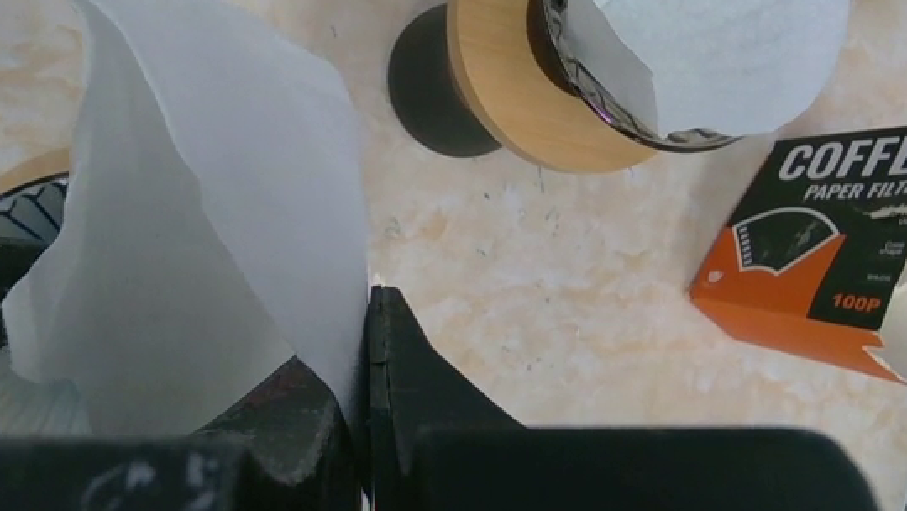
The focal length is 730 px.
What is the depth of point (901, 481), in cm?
54.1
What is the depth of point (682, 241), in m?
0.484
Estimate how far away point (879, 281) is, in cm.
36.9
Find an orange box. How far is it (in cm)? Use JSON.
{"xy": [798, 274], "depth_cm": 41.5}
